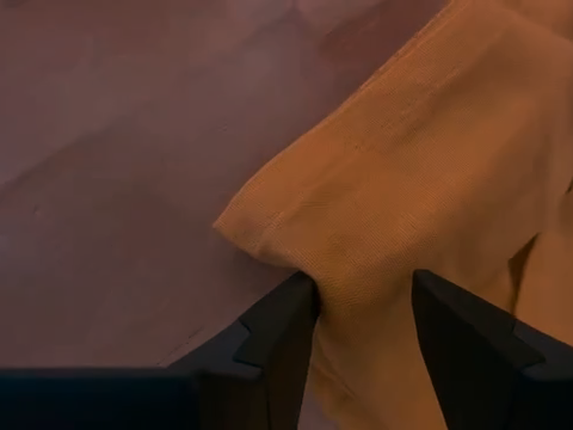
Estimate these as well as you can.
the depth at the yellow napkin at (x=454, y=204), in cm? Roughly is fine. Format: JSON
{"answer_cm": 12}
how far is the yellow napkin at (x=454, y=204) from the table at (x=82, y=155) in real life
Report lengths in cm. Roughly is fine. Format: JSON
{"answer_cm": 11}
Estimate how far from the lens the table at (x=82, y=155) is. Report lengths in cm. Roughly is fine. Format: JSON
{"answer_cm": 11}
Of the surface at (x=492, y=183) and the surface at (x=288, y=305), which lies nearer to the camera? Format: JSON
{"answer": "surface at (x=288, y=305)"}
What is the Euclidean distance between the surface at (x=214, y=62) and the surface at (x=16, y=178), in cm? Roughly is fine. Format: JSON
{"answer_cm": 6}
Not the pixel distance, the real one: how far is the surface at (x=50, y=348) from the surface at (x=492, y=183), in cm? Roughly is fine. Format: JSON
{"answer_cm": 14}
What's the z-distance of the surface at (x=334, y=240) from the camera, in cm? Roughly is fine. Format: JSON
{"answer_cm": 11}
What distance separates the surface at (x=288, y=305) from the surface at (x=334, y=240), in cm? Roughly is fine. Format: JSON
{"answer_cm": 3}
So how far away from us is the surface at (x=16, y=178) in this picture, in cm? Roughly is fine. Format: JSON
{"answer_cm": 10}
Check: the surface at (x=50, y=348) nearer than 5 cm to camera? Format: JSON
{"answer": false}
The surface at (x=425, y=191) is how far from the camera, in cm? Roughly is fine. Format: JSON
{"answer_cm": 12}
